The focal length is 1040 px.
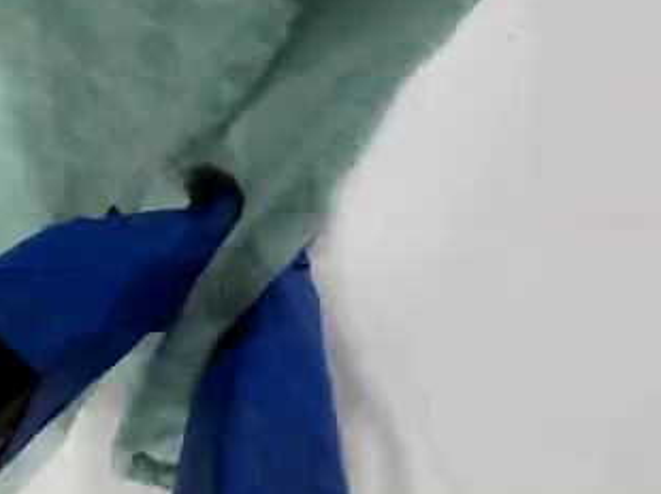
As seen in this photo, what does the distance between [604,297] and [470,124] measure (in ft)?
0.164

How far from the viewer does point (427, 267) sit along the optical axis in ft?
0.774

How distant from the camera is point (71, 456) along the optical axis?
28.4cm

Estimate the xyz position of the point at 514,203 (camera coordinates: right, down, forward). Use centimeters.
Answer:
(3.9, -0.9, 22.8)

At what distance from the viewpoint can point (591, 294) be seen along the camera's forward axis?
23.7 centimetres

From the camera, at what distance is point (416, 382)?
251 mm

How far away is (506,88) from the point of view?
219mm

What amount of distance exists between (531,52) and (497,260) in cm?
4.6

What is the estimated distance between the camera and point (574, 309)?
23.9cm

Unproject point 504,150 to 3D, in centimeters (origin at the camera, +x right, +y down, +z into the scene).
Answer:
(3.6, -2.0, 22.3)

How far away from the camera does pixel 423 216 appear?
0.755 ft

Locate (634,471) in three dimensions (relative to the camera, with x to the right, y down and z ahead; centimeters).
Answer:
(7.2, 5.4, 26.0)

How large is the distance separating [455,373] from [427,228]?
0.039 meters

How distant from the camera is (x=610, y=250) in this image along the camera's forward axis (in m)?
0.231

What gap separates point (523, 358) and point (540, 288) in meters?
0.019

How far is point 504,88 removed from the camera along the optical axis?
0.718 ft

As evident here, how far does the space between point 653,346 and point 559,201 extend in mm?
42
